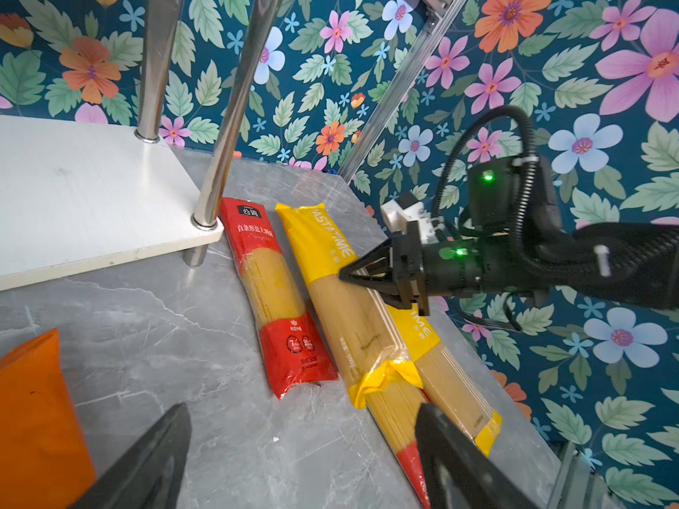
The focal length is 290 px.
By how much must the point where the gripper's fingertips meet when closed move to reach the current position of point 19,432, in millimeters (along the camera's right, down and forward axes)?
(-181, 49, 55)

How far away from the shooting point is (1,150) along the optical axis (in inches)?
9.28

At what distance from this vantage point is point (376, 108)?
753 millimetres

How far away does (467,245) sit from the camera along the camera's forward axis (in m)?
0.318

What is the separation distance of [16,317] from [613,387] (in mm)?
804

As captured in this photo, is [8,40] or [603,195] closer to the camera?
[8,40]

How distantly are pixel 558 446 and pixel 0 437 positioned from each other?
29.67 inches

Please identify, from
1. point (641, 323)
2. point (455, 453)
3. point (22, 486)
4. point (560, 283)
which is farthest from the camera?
point (641, 323)

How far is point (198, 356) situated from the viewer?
0.286m

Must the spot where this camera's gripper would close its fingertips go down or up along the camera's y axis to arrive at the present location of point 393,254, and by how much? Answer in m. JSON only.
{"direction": "up", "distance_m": 0.052}

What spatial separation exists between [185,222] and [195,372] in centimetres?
15.3

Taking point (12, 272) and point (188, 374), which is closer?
point (12, 272)

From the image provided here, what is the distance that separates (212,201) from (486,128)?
0.569 metres

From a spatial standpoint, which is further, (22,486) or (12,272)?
(12,272)

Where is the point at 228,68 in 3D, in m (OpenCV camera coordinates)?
(-0.201, -0.310, 0.490)

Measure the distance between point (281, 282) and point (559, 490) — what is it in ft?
1.650

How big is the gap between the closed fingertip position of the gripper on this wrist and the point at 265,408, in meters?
0.232

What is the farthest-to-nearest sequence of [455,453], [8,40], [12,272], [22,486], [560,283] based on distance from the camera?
[8,40] > [560,283] > [12,272] > [22,486] > [455,453]

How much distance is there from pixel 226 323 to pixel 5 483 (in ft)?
0.669

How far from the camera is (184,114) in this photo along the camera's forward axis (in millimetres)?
496

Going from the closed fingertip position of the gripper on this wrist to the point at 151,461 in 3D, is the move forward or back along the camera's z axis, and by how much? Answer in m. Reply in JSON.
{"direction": "back", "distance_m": 0.029}

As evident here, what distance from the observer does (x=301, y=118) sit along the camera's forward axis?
0.647 meters

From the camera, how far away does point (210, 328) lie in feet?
1.025

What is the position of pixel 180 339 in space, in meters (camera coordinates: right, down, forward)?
(-0.171, 0.085, 0.286)

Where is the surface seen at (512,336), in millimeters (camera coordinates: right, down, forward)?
(341, 154, 613)

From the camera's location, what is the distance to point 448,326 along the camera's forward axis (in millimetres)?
593

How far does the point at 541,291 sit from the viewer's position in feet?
1.001
